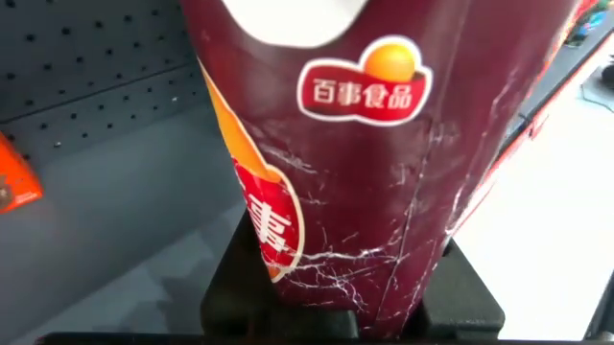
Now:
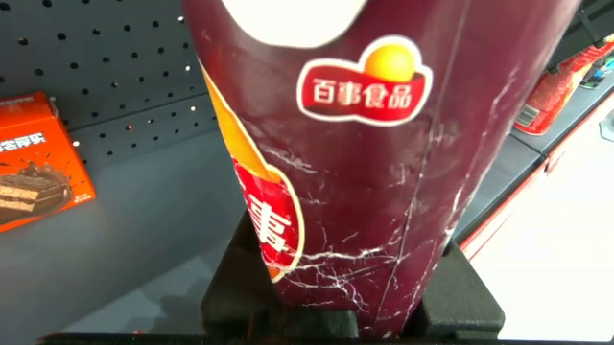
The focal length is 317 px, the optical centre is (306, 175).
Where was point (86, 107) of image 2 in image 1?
[16, 95]
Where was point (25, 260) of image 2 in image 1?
out of view
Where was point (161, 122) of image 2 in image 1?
[113, 107]
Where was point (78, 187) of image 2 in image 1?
[18, 186]
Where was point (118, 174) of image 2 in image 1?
[69, 169]
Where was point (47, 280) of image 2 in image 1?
out of view
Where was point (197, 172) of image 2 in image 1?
[158, 160]
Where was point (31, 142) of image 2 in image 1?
out of view
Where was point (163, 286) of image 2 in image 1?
[122, 287]
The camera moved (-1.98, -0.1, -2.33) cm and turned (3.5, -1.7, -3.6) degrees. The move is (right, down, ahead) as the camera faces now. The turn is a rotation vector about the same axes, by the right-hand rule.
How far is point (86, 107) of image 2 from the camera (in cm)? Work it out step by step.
Same point in image 1: (16, 95)
Lens distortion: small
Without the rotation = (16, 95) rotated by (-3.5, 1.7, 3.6) degrees = (42, 100)
Shift in x = 42 - 86 = -44 px
Pixels from centre = 42 - 306 = -264 px
Depth = (focal length * move right - pixels from centre * move ahead) / shift = (317 * (-1.98) - (-264) * (-2.33)) / (-44) = (-627.66 - 615.12) / (-44) = -1242.78 / (-44) = 28.2 cm
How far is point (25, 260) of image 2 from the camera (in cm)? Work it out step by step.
Same point in image 1: out of view, so can't triangulate
Estimated depth ≈ 24.9 cm
